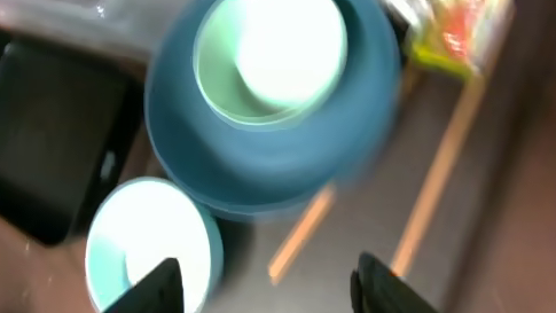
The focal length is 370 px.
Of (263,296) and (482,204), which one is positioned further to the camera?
(263,296)

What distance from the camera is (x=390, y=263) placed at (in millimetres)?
271

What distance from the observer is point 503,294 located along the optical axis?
247 mm

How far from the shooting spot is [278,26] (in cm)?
31.1

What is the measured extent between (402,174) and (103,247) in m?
0.253

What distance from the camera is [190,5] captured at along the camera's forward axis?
11.85 inches

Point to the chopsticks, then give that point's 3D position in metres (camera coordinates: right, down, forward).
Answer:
[437, 186], at (0.112, 0.021, 0.267)

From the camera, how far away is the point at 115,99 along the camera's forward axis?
0.381m

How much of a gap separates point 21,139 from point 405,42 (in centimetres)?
42.5

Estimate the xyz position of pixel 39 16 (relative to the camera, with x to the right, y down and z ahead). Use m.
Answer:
(-0.257, -0.151, 0.384)

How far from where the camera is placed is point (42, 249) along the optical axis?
38.3 cm

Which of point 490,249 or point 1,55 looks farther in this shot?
point 1,55

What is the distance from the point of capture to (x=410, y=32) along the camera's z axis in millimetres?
278

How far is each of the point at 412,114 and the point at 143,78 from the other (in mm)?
253

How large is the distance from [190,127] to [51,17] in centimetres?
19.7

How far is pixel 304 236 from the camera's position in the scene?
0.964ft

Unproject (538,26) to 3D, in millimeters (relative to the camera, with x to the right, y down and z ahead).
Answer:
(181, -90, 263)

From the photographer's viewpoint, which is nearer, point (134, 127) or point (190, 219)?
point (190, 219)
